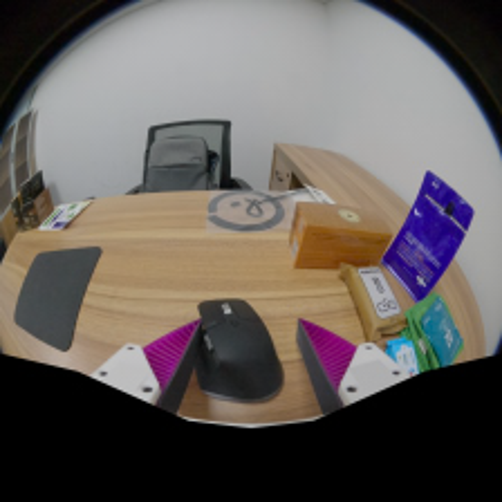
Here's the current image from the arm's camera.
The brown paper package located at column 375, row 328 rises 0.031 metres from the work surface.
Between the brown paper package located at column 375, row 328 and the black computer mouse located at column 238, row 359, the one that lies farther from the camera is the brown paper package.
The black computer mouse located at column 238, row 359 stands 0.051 metres high.
